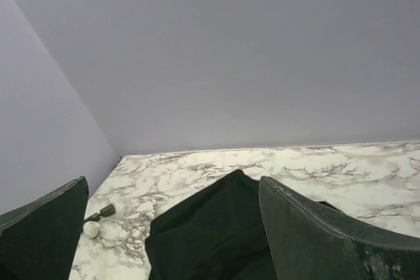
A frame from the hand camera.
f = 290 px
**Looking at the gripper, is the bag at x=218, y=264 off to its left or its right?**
right

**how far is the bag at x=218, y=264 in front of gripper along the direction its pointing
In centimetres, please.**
9.8 cm

